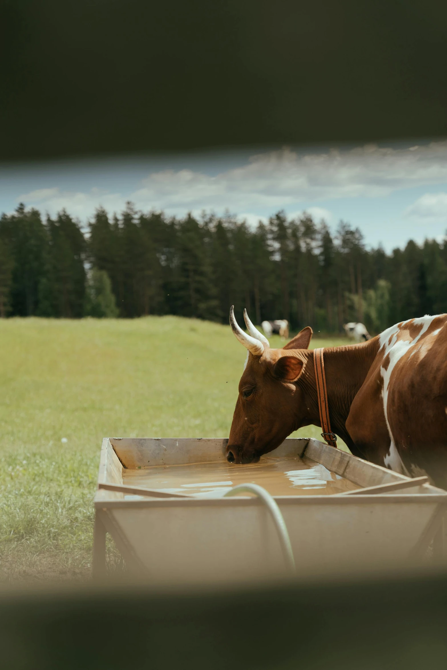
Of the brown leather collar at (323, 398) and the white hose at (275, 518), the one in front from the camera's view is the white hose.
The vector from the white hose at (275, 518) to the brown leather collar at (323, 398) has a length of 1.7 meters.
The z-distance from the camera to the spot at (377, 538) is 3.0 meters.
